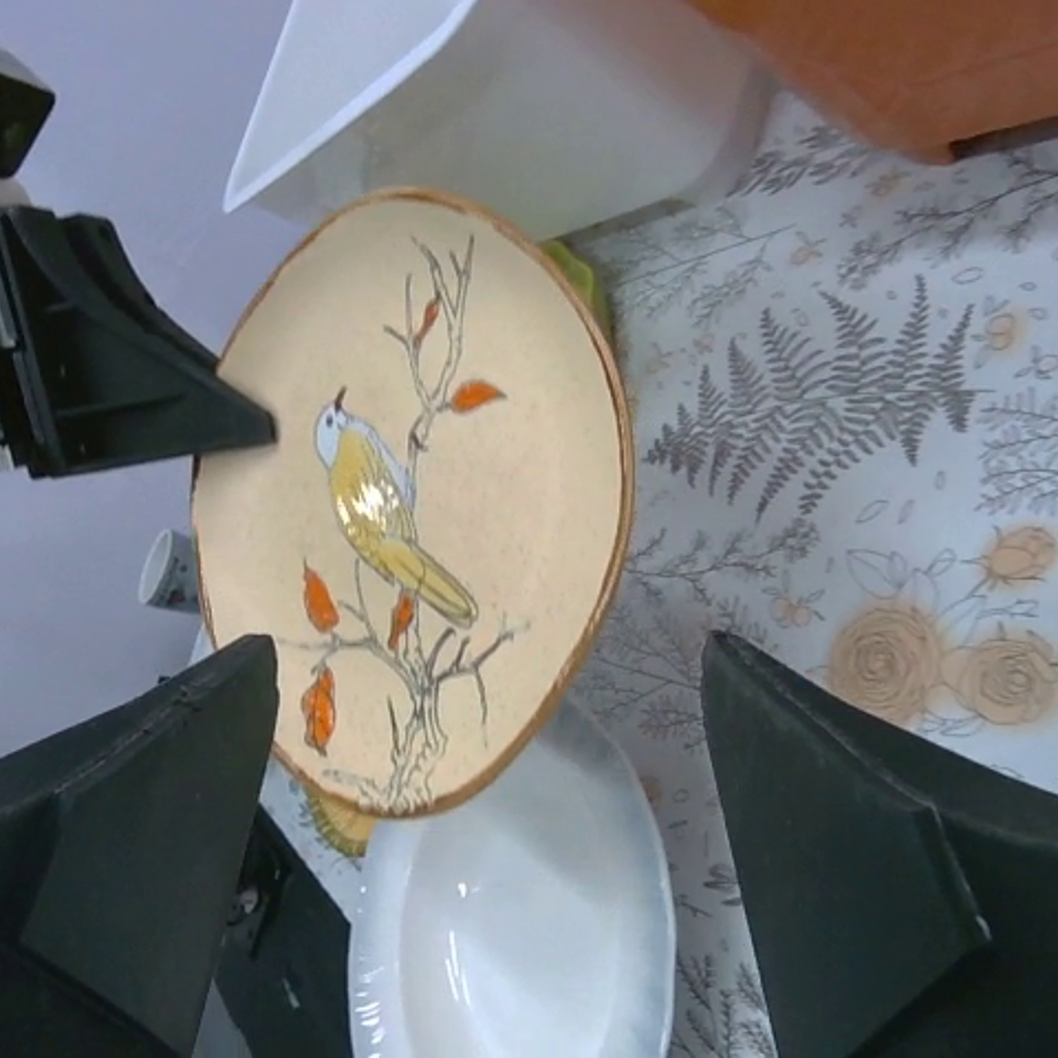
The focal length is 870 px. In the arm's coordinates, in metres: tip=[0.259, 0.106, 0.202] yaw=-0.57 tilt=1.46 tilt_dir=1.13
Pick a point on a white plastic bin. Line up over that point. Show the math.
White plastic bin: pixel (571, 115)
Spot straight below the gripper: (999, 809)
Error right in the picture ≈ -0.054 m
Error up in the picture ≈ 0.295 m
Picture right, in the arm's axes = (cos(yaw), sin(yaw)) = (cos(-0.57), sin(-0.57)) = (0.842, -0.540)
Picture up, in the arm's axes = (-sin(yaw), cos(yaw)) = (0.540, 0.842)
Move = error right × picture right + error up × picture up = -0.054 × (0.842, -0.540) + 0.295 × (0.540, 0.842) = (0.114, 0.278) m
New position = tip + move = (0.259, 0.106) + (0.114, 0.278) = (0.373, 0.384) m
Distance to move = √(0.114² + 0.278²) = 0.300 m
Lined up already (within 0.02 m)? 0.300 ≥ 0.02, so no
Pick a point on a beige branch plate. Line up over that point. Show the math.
Beige branch plate: pixel (424, 545)
Spot straight below the gripper: (999, 809)
Error right in the picture ≈ -0.098 m
Error up in the picture ≈ 0.082 m
Picture right, in the arm's axes = (cos(yaw), sin(yaw)) = (cos(-0.57), sin(-0.57)) = (0.842, -0.540)
Picture up, in the arm's axes = (-sin(yaw), cos(yaw)) = (0.540, 0.842)
Move = error right × picture right + error up × picture up = -0.098 × (0.842, -0.540) + 0.082 × (0.540, 0.842) = (-0.038, 0.122) m
New position = tip + move = (0.259, 0.106) + (-0.038, 0.122) = (0.221, 0.228) m
Distance to move = √((-0.038)² + 0.122²) = 0.128 m
Lined up already (within 0.02 m)? 0.128 ≥ 0.02, so no
